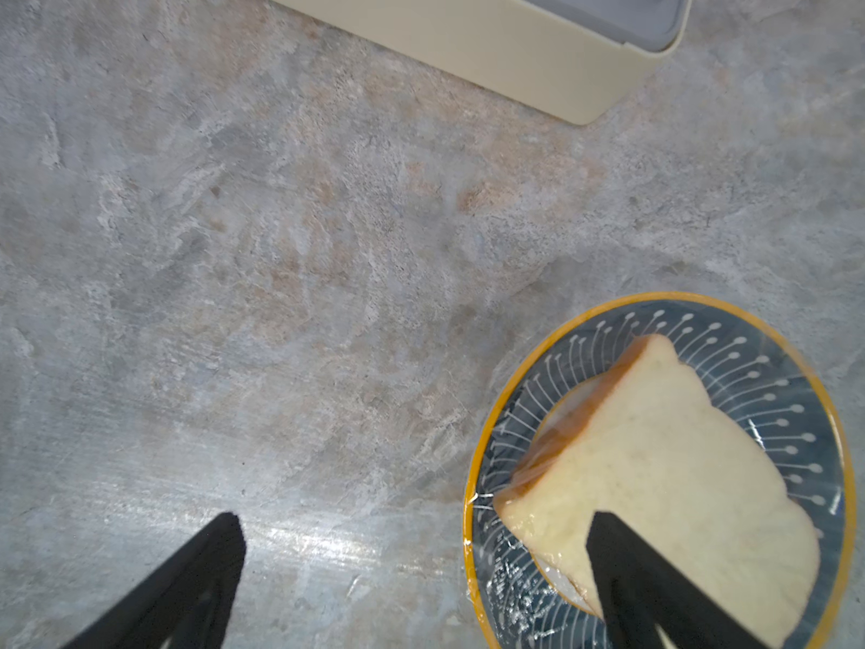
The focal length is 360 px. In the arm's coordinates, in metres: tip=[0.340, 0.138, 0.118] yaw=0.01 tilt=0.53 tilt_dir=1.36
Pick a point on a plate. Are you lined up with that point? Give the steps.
Plate: at (760, 382)
Spot straight below the gripper: (400, 433)
Gap right in the image ~ 0.190 m
Gap up in the image ~ 0.030 m
Image right, in the arm's axes = (cos(yaw), sin(yaw)) = (cos(0.01), sin(0.01)) = (1.000, 0.010)
Image up, in the arm's axes = (-sin(yaw), cos(yaw)) = (-0.010, 1.000)
Move = gap right * image right + gap up * image up = 0.190 * (1.000, 0.010) + 0.030 * (-0.010, 1.000) = (0.190, 0.032) m
Goal = tip + move = (0.340, 0.138) + (0.190, 0.032) = (0.530, 0.170) m
Distance to move = sqrt(0.190**2 + 0.032**2) = 0.193 m
Lined up (within 0.02 m)? 0.193 >= 0.02, so no
